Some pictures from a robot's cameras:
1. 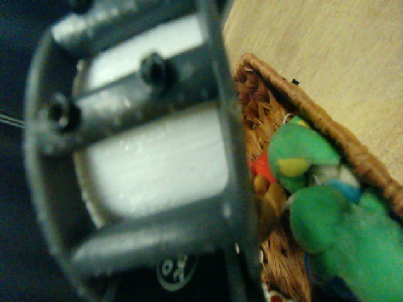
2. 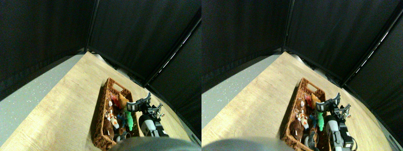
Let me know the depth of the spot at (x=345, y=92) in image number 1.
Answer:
18.5 centimeters.
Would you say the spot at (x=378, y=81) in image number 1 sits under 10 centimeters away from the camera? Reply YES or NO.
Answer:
NO.
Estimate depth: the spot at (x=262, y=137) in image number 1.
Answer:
26.7 centimeters.
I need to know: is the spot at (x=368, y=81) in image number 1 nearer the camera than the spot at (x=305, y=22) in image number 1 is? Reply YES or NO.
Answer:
YES.
